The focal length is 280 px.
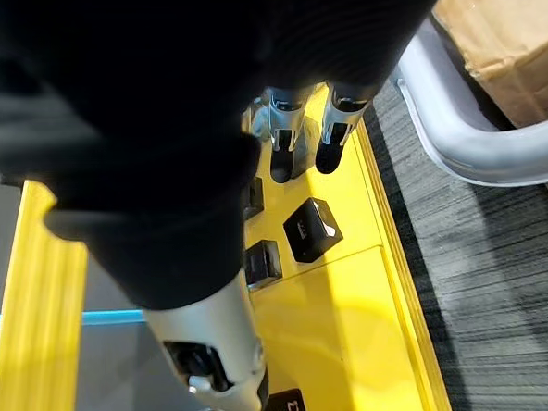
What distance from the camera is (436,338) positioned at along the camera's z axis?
20.78 inches

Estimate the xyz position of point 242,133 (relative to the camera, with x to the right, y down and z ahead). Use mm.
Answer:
(-7, -15, 61)

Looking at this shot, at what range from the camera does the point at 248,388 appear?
3.83 inches

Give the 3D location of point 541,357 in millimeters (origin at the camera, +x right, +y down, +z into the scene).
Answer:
(404, 230, 418)

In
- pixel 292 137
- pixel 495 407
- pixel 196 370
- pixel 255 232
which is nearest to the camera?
pixel 196 370

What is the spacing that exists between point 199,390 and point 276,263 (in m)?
0.518

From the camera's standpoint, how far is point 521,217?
471mm

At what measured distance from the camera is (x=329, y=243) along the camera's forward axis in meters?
0.519

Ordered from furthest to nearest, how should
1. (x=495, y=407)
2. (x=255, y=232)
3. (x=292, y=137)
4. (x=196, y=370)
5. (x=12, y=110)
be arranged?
(x=255, y=232), (x=495, y=407), (x=292, y=137), (x=196, y=370), (x=12, y=110)

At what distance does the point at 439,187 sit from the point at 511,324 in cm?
26.5

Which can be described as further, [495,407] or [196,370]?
[495,407]

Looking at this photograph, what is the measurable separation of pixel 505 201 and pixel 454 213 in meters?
0.079

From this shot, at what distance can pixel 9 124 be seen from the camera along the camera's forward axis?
2.02 inches

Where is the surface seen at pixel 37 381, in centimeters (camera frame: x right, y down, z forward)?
(-20.4, 15.2, 22.1)

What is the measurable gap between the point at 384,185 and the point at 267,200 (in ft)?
0.902

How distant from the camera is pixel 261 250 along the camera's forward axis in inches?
24.42

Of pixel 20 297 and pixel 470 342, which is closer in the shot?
pixel 20 297

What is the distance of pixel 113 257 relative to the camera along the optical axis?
0.214 ft

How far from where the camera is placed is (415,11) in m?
0.079

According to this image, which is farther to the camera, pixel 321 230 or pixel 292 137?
pixel 321 230

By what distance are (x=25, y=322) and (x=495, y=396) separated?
0.653 m

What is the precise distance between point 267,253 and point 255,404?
0.518 metres

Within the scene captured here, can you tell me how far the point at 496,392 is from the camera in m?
0.449
